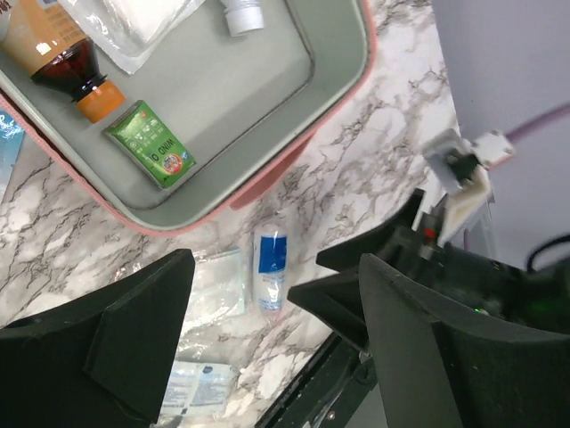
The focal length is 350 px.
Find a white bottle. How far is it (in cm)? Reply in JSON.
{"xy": [244, 13], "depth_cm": 27.4}
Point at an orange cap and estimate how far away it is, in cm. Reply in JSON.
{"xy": [105, 98], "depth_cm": 22.3}
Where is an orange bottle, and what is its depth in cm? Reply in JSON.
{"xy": [44, 40], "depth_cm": 19.2}
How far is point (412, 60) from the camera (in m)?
0.464
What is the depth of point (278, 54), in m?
0.332
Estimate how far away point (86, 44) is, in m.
0.208
